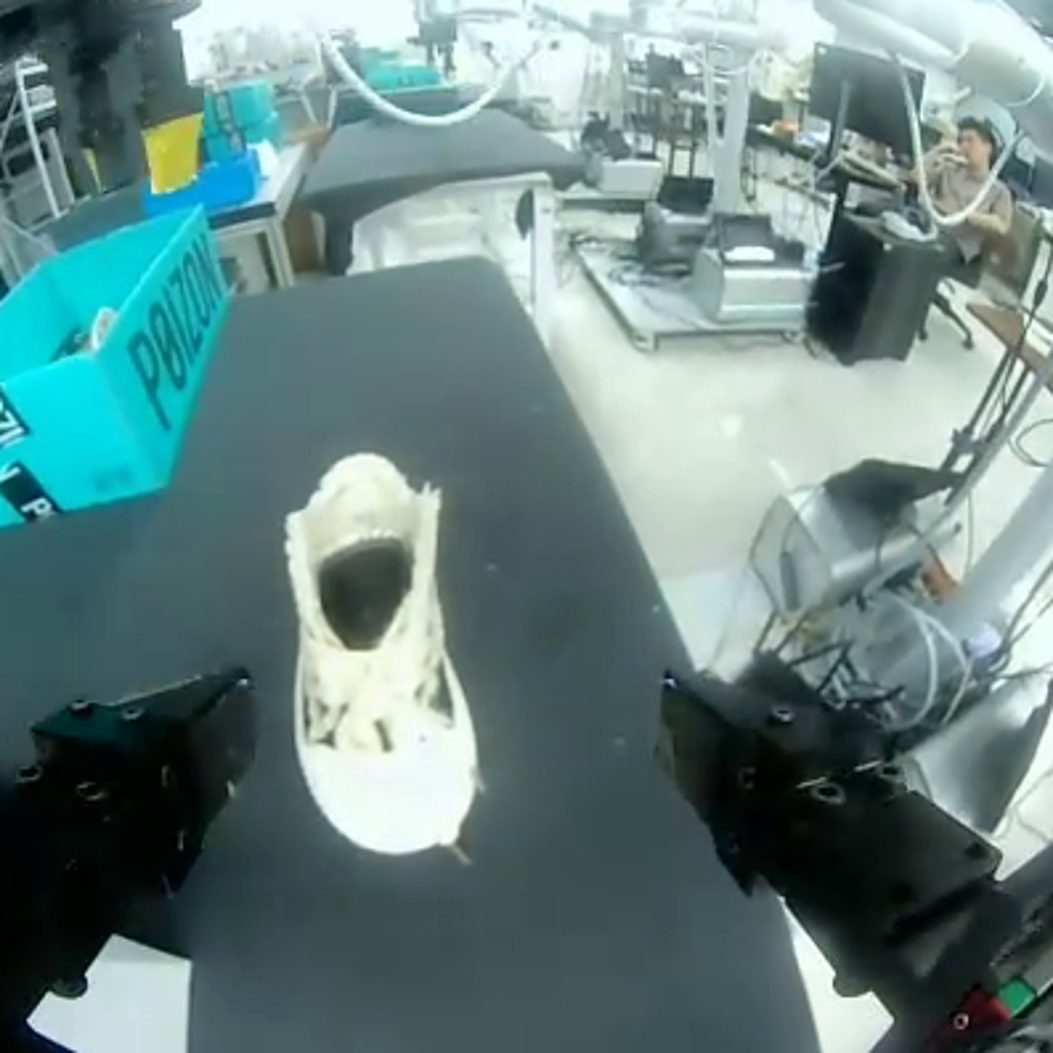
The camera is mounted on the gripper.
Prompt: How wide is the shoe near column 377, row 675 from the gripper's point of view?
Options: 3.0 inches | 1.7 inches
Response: 3.0 inches

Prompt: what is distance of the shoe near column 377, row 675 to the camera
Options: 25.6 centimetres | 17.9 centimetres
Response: 25.6 centimetres

